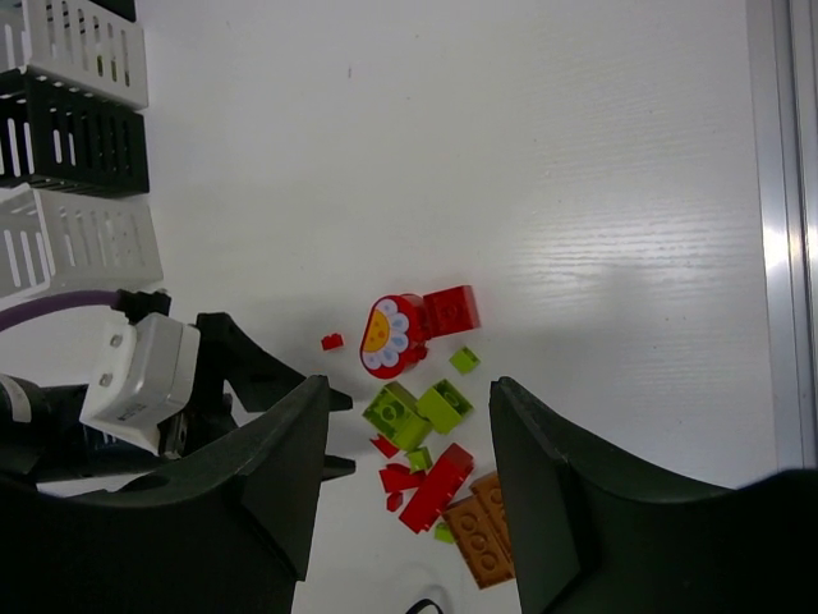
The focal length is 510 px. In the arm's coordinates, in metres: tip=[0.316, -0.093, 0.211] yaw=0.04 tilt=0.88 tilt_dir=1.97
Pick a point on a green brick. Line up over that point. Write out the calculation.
Green brick: at (464, 361)
Going straight down, the gripper lands at: (534, 329)
Offset right in the image: about -0.047 m
Offset up in the image: about -0.023 m
Image right, in the arm's axes = (cos(yaw), sin(yaw)) = (cos(0.04), sin(0.04)) = (0.999, 0.040)
Image up, in the arm's axes = (-sin(yaw), cos(yaw)) = (-0.040, 0.999)
Move = offset right * image right + offset up * image up = -0.047 * (0.999, 0.040) + (-0.023) * (-0.040, 0.999) = (-0.046, -0.025) m
New position = tip + move = (0.316, -0.093) + (-0.046, -0.025) = (0.270, -0.118) m
Distance to move = sqrt((-0.046)^2 + (-0.025)^2) = 0.052 m
Lined up before moving (within 0.02 m)? 0.052 >= 0.02, so no
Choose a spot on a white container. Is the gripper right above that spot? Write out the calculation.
White container: at (69, 242)
Going straight down, the gripper lands at: (534, 329)
Offset right in the image: about -0.356 m
Offset up in the image: about 0.067 m
Image right, in the arm's axes = (cos(yaw), sin(yaw)) = (cos(0.04), sin(0.04)) = (0.999, 0.040)
Image up, in the arm's axes = (-sin(yaw), cos(yaw)) = (-0.040, 0.999)
Move = offset right * image right + offset up * image up = -0.356 * (0.999, 0.040) + 0.067 * (-0.040, 0.999) = (-0.358, 0.053) m
New position = tip + move = (0.316, -0.093) + (-0.358, 0.053) = (-0.042, -0.040) m
Distance to move = sqrt((-0.358)^2 + 0.053^2) = 0.362 m
Lined up (within 0.02 m)? 0.362 >= 0.02, so no
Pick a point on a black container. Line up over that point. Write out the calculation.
Black container: at (67, 140)
Going straight down, the gripper lands at: (534, 329)
Offset right in the image: about -0.365 m
Offset up in the image: about 0.152 m
Image right, in the arm's axes = (cos(yaw), sin(yaw)) = (cos(0.04), sin(0.04)) = (0.999, 0.040)
Image up, in the arm's axes = (-sin(yaw), cos(yaw)) = (-0.040, 0.999)
Move = offset right * image right + offset up * image up = -0.365 * (0.999, 0.040) + 0.152 * (-0.040, 0.999) = (-0.371, 0.137) m
New position = tip + move = (0.316, -0.093) + (-0.371, 0.137) = (-0.055, 0.044) m
Distance to move = sqrt((-0.371)^2 + 0.137^2) = 0.395 m
Lined up before moving (within 0.02 m)? 0.395 >= 0.02, so no
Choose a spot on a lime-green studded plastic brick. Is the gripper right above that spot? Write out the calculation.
Lime-green studded plastic brick: at (441, 406)
Going straight down, the gripper lands at: (534, 329)
Offset right in the image: about -0.059 m
Offset up in the image: about -0.054 m
Image right, in the arm's axes = (cos(yaw), sin(yaw)) = (cos(0.04), sin(0.04)) = (0.999, 0.040)
Image up, in the arm's axes = (-sin(yaw), cos(yaw)) = (-0.040, 0.999)
Move = offset right * image right + offset up * image up = -0.059 * (0.999, 0.040) + (-0.054) * (-0.040, 0.999) = (-0.057, -0.056) m
New position = tip + move = (0.316, -0.093) + (-0.057, -0.056) = (0.259, -0.149) m
Distance to move = sqrt((-0.057)^2 + (-0.056)^2) = 0.080 m
Lined up (within 0.02 m)? 0.080 >= 0.02, so no
